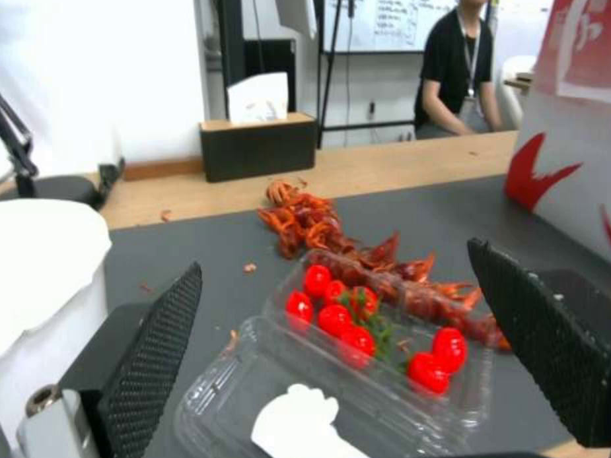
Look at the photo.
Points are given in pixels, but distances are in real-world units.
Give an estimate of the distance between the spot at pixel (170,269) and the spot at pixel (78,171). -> Somewhere around 43.8 cm.
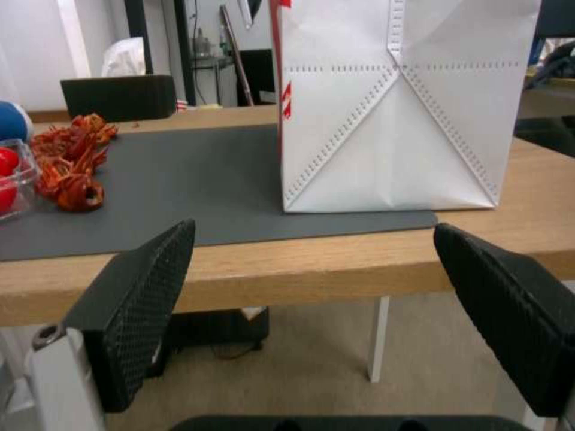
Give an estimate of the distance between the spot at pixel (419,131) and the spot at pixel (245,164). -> Somewhere around 23.3 cm.
